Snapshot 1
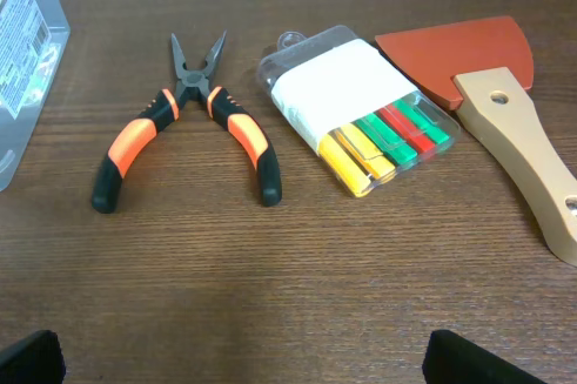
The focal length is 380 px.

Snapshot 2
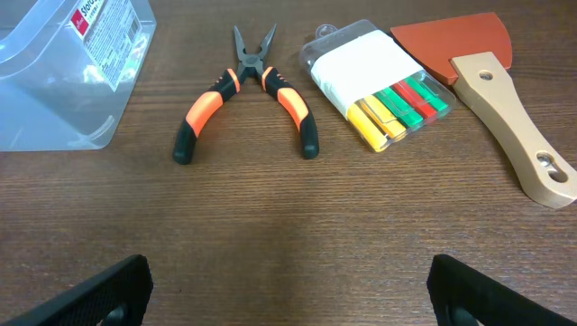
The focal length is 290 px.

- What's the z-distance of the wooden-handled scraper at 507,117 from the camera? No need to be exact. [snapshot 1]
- As far as I can tell, the wooden-handled scraper at 507,117 is 0.22m from the camera.
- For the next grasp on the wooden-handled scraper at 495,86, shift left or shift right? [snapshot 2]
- Aligning the TCP with the wooden-handled scraper at 495,86 requires a shift to the right.
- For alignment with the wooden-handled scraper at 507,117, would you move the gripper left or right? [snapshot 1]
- For alignment with the wooden-handled scraper at 507,117, the direction of travel is right.
